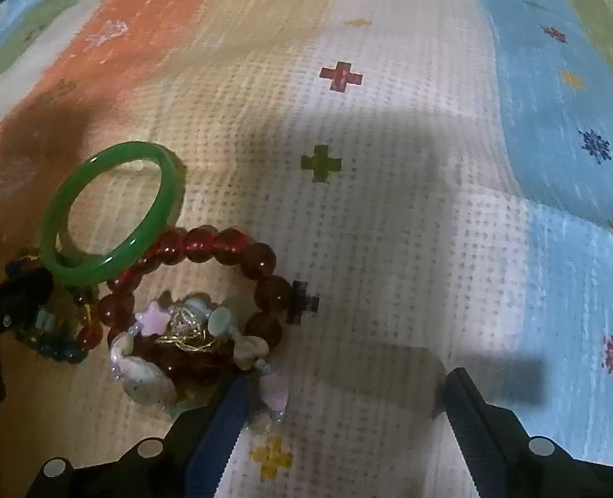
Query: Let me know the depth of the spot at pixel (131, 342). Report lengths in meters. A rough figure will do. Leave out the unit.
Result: 0.12
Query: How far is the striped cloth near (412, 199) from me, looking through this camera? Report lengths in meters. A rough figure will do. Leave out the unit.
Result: 0.13
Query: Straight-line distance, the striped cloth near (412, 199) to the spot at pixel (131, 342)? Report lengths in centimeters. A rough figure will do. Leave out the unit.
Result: 12
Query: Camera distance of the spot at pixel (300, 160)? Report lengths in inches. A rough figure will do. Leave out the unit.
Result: 6
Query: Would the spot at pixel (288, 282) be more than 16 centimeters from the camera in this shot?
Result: nope
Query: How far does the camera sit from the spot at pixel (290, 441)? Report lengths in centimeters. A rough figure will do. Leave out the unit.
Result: 11
